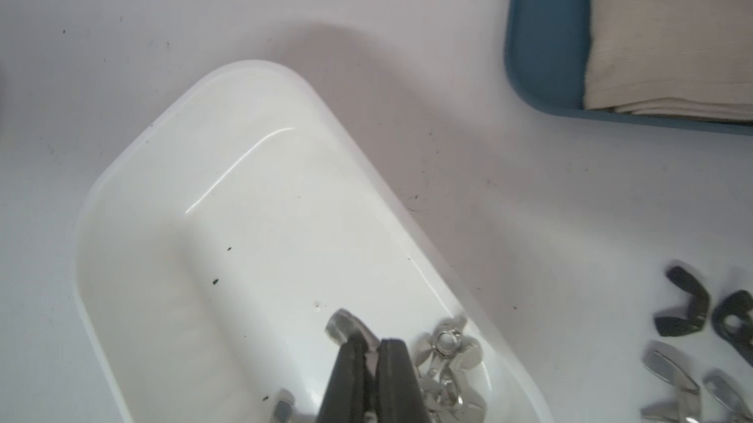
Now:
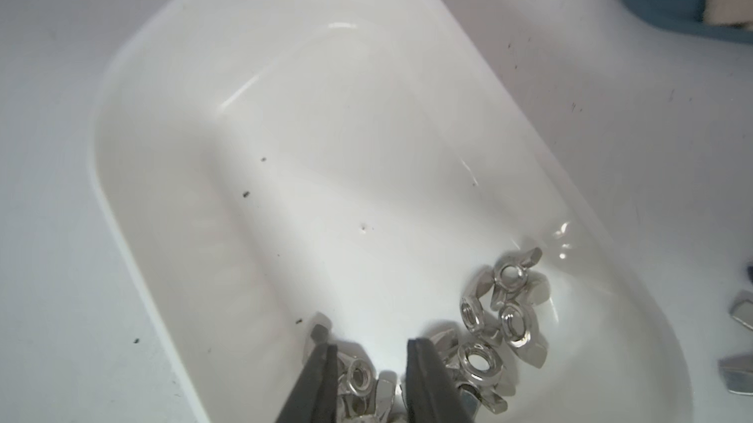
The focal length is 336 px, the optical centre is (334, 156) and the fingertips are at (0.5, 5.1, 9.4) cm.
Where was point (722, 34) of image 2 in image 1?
[599, 116]
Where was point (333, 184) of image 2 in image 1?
[289, 266]
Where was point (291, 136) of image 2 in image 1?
[252, 227]
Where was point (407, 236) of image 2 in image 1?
[354, 311]
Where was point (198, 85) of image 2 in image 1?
[168, 192]
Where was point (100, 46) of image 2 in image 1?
[89, 160]
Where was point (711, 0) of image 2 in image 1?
[587, 87]
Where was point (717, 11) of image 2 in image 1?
[592, 97]
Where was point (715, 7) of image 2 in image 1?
[591, 93]
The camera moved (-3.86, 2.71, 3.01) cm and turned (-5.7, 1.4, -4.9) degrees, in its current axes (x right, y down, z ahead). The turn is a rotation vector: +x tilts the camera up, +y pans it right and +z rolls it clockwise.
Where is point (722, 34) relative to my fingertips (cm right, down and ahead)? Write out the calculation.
Same point in image 1: (599, 116)
Lens distortion: small
Without the rotation = (599, 116) rotated by (5.7, -1.4, 4.9) degrees = (593, 105)
Disparity in x = 593 − 722 = -129 px
Pixels from centre = 593 − 334 = 259 px
Depth = (focal length × move right − pixels from centre × move ahead) ÷ disparity = (336 × (-3.86) − 259 × 3.01) ÷ (-129) = (-1296.96 − 779.59) ÷ (-129) = -2076.55 ÷ (-129) = 16.1 cm
Right of the camera ≈ 18.7 cm
Down from the camera ≈ -5.5 cm
From the fingertips = (right, down, depth) − fingertips = (18.7, -5.5, 16.1) − (0.5, 5.1, 9.4) = (18.2, -10.6, 6.7) cm
Between the fingers? no
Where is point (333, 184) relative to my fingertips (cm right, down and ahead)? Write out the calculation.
Same point in image 1: (289, 266)
Lens distortion: small
Without the rotation = (289, 266) rotated by (5.7, -1.4, 4.9) degrees = (274, 226)
Disparity in x = 274 − 333 = -59 px
Pixels from centre = 274 − 334 = -60 px
Depth = (focal length × move right − pixels from centre × move ahead) ÷ disparity = (336 × (-3.86) − (-60) × 3.01) ÷ (-59) = (-1296.96 − (-180.6)) ÷ (-59) = -1116.36 ÷ (-59) = 18.9 cm
Right of the camera = (x − centre x) × depth ÷ focal length = (333 − 334) × 18.9 ÷ 336 = -0.1 cm
Down from the camera = (y − centre y) × depth ÷ focal length = (184 − 156) × 18.9 ÷ 336 = 1.6 cm
From the fingertips = (right, down, depth) − fingertips = (-0.1, 1.6, 18.9) − (0.5, 5.1, 9.4) = (-0.6, -3.5, 9.5) cm
Between the fingers? no
